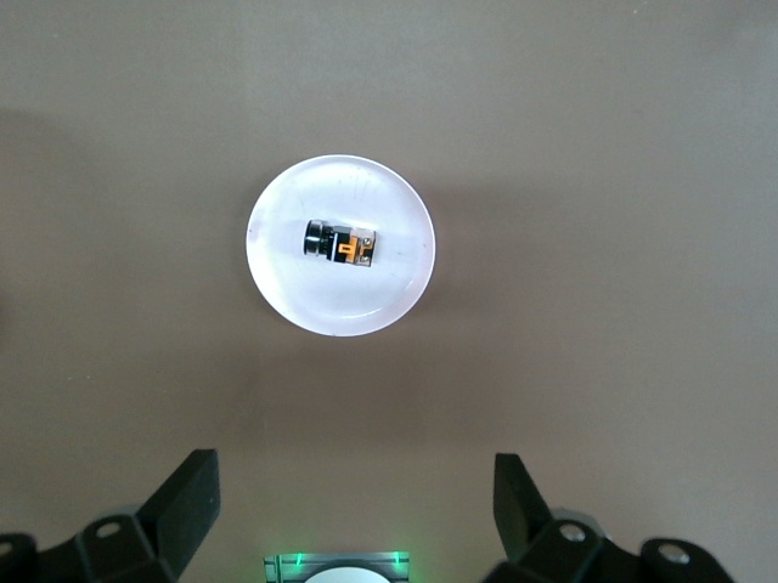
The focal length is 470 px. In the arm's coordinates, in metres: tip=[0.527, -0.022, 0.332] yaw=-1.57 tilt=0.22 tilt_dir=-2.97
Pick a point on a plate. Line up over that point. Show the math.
Plate: pixel (331, 298)
Spot straight below the gripper: (365, 251)
Offset right in the image ≈ -0.037 m
Offset up in the image ≈ -0.059 m
Image right, in the arm's axes = (cos(yaw), sin(yaw)) = (cos(-1.57), sin(-1.57)) = (0.001, -1.000)
Image up, in the arm's axes = (-sin(yaw), cos(yaw)) = (1.000, 0.001)
Move = offset right × image right + offset up × image up = -0.037 × (0.001, -1.000) + (-0.059) × (1.000, 0.001) = (-0.059, 0.037) m
New position = tip + move = (0.527, -0.022) + (-0.059, 0.037) = (0.468, 0.015) m
Distance to move = √((-0.059)² + 0.037²) = 0.070 m
Already lined up (within 0.02 m)? 0.070 ≥ 0.02, so no
